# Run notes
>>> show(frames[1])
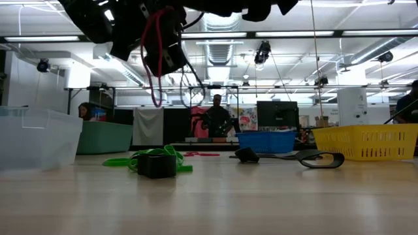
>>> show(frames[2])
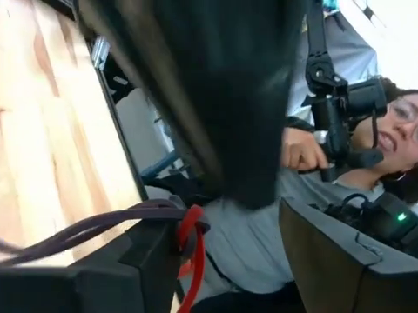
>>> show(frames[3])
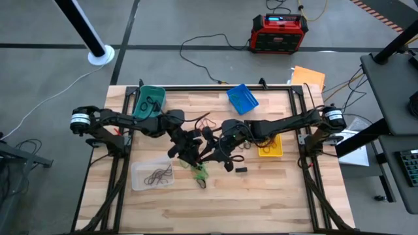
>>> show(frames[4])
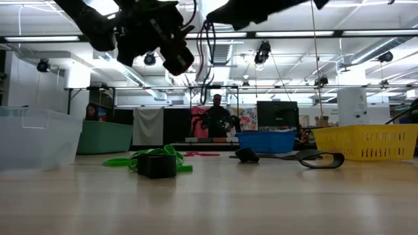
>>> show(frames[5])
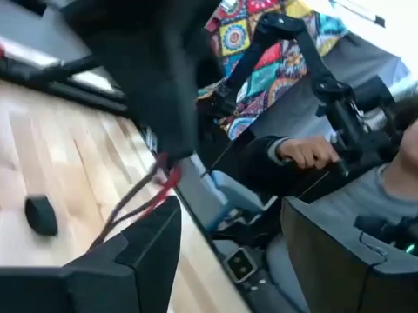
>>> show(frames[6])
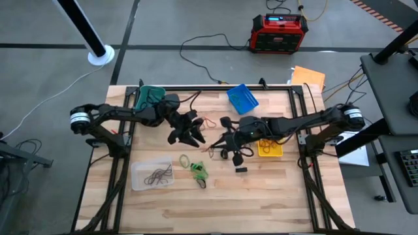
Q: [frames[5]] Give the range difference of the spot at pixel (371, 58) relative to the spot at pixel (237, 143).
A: -0.647 meters
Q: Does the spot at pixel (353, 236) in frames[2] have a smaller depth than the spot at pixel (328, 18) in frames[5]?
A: yep
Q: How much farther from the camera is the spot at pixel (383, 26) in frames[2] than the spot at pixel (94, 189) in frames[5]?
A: 2.053 meters
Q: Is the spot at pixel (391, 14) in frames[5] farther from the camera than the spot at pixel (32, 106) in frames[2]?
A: yep
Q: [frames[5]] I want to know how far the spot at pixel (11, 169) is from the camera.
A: 0.349 meters
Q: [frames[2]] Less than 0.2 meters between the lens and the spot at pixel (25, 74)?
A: nope
